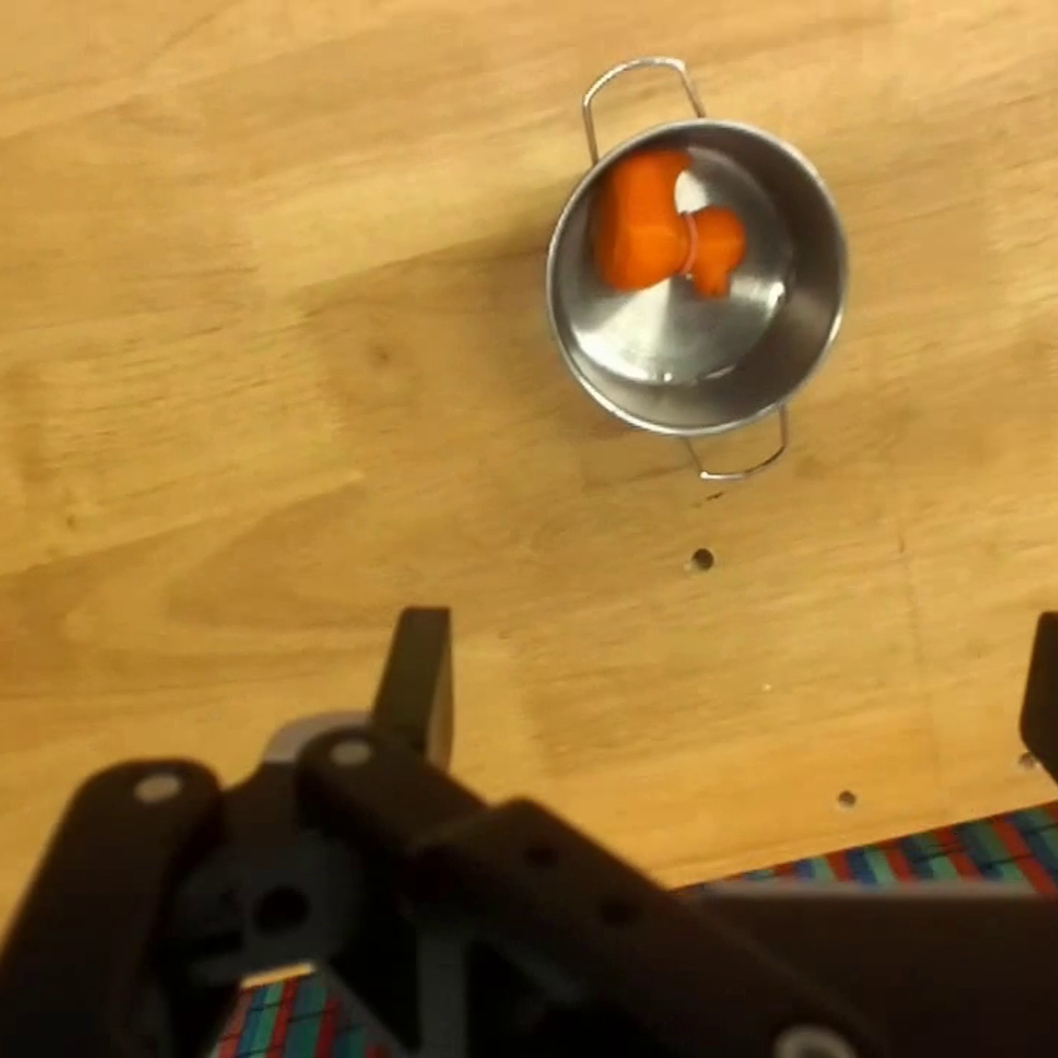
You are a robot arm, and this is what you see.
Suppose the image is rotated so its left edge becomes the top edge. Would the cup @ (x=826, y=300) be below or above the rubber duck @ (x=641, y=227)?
below
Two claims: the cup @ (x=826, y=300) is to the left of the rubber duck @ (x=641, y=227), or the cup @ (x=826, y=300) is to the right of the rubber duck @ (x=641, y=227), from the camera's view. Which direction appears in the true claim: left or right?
right
